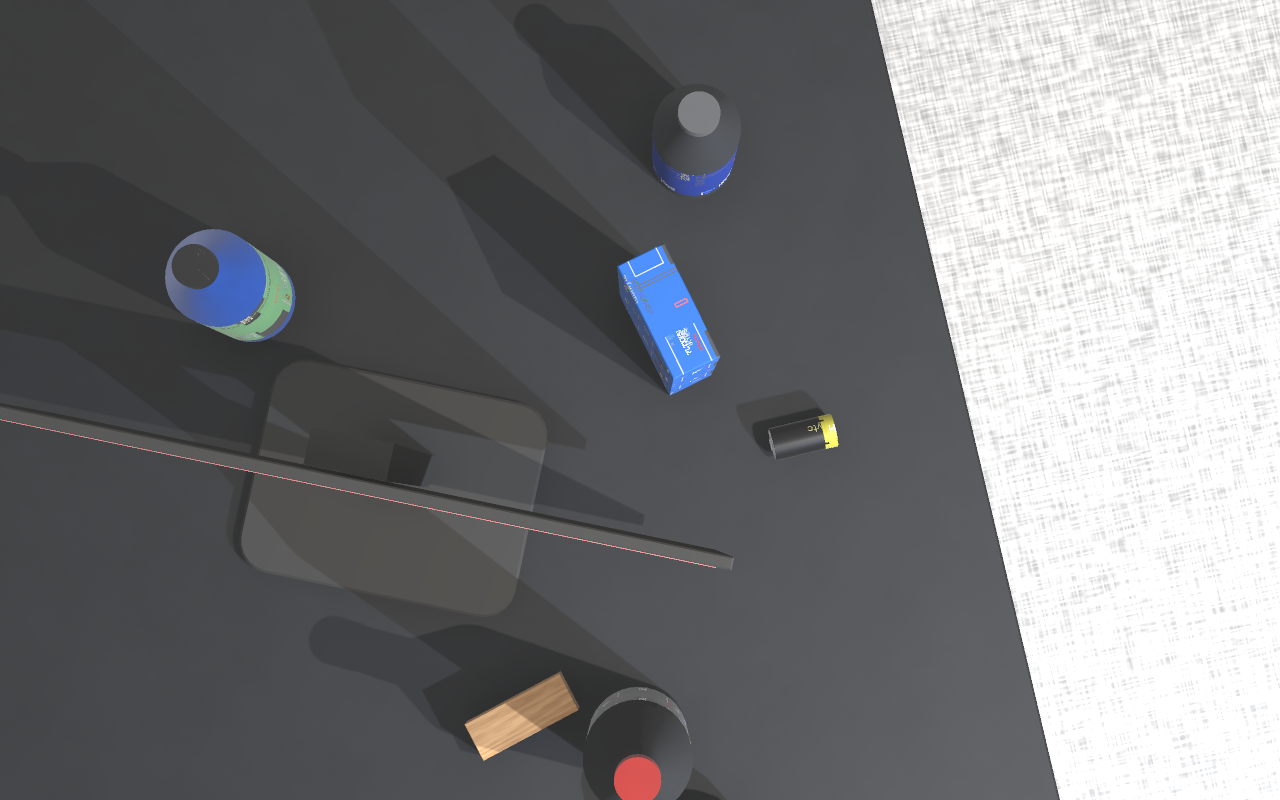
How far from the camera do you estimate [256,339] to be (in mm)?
1598

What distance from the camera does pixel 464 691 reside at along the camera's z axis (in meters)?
1.598

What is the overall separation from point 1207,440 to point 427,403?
1021mm

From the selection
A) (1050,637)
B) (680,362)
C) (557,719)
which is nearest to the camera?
(680,362)

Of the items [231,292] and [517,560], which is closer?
[231,292]

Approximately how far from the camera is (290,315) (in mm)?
1611

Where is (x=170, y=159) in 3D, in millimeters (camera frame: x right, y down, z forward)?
(-372, -191, 1623)

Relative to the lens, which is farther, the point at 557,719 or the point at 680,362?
the point at 557,719

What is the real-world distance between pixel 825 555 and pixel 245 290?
49.3 centimetres

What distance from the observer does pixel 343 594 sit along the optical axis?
160.2 cm

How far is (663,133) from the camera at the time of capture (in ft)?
4.862

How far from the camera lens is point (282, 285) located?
1.559 metres

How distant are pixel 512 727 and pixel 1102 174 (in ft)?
3.451

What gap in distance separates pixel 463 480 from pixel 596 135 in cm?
29.3

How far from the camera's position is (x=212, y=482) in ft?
5.274

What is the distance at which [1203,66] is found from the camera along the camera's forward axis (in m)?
2.271

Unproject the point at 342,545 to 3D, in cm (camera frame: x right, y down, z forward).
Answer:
(-23.2, 11.3, 159.5)

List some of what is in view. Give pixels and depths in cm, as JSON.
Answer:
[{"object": "block", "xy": [522, 715], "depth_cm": 156.9}]
